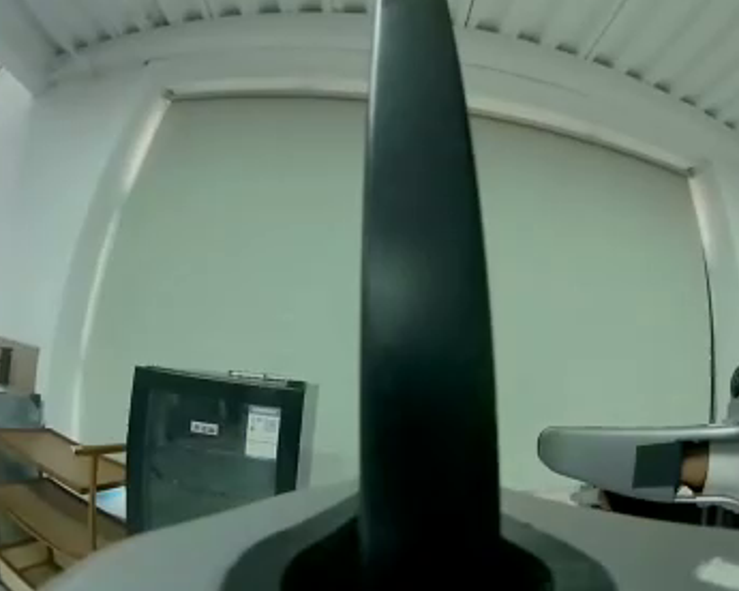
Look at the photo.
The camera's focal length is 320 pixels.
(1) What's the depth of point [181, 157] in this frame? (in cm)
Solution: 158.5 centimetres.
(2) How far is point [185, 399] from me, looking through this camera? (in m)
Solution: 0.607 metres.
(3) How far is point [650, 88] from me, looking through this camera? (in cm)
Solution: 140.1 centimetres.
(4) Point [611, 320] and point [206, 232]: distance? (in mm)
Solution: 2038 millimetres.
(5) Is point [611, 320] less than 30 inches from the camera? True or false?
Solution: False.
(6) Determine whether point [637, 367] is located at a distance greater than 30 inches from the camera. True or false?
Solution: True.
